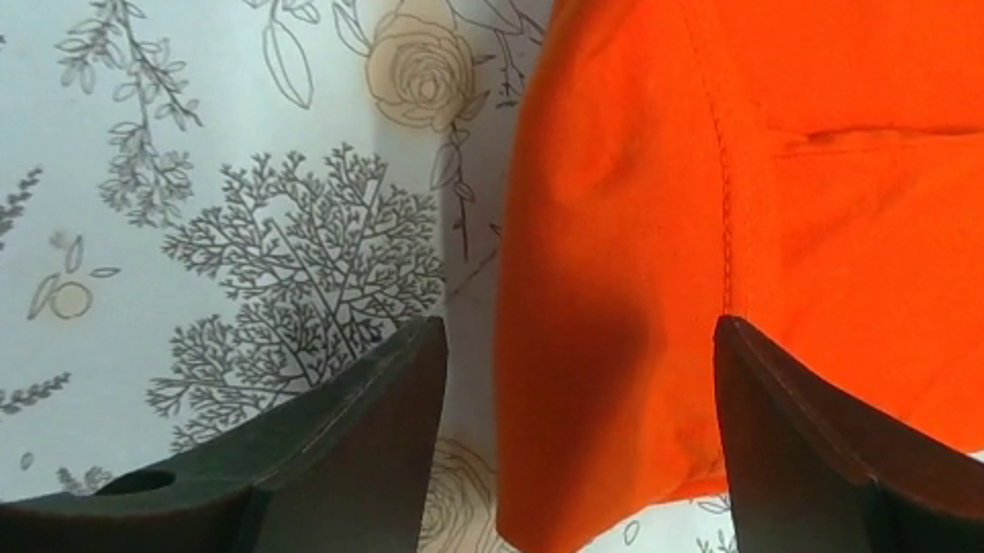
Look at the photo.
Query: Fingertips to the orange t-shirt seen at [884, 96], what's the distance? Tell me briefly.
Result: Close to 5.3 inches.
